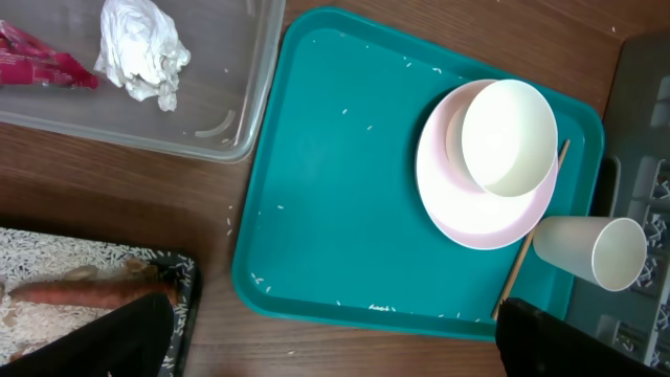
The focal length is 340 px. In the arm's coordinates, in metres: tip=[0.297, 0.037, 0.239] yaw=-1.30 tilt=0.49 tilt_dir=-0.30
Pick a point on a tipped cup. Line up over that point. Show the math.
Tipped cup: at (592, 251)
Going straight down, the gripper lands at: (265, 211)
Error right in the image ≈ 0.312 m
Error up in the image ≈ -0.038 m
Image right, in the arm's axes = (cos(yaw), sin(yaw)) = (cos(-1.30), sin(-1.30)) = (0.267, -0.964)
Image up, in the arm's axes = (-sin(yaw), cos(yaw)) = (0.964, 0.267)
Move = error right × image right + error up × image up = 0.312 × (0.267, -0.964) + (-0.038) × (0.964, 0.267) = (0.047, -0.311) m
Target = tip + move = (0.297, 0.037) + (0.047, -0.311) = (0.344, -0.274) m
Length of the move = √(0.047² + (-0.311)²) = 0.315 m
Already lined up (within 0.02 m)? 0.315 ≥ 0.02, so no
